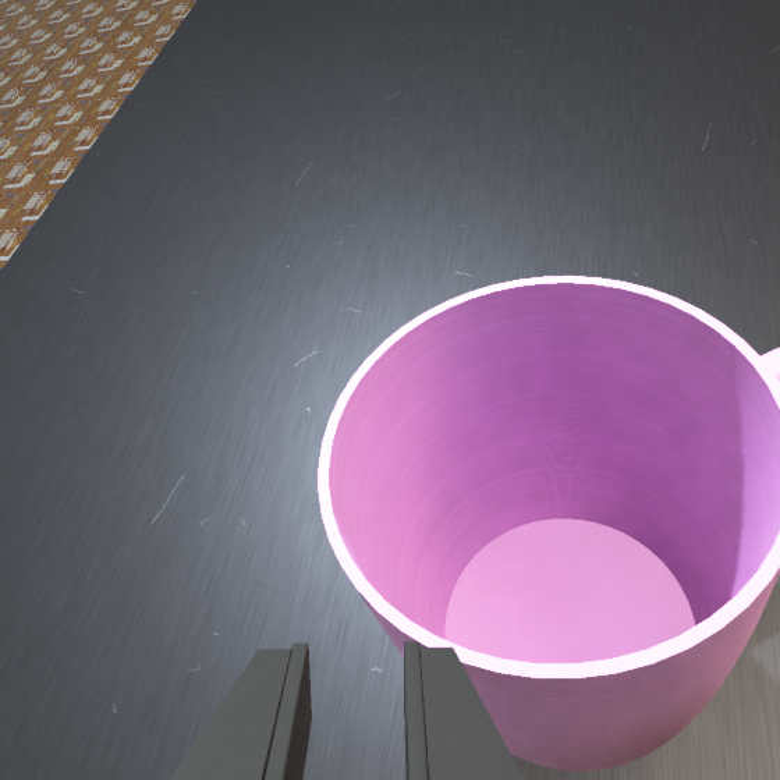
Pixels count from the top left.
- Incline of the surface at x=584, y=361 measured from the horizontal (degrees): 89
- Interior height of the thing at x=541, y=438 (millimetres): 87
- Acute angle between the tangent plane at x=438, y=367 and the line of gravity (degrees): 0
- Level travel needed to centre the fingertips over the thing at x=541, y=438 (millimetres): 50
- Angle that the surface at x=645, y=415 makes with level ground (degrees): 88
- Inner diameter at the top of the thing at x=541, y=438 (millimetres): 75
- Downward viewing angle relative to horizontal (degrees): 49
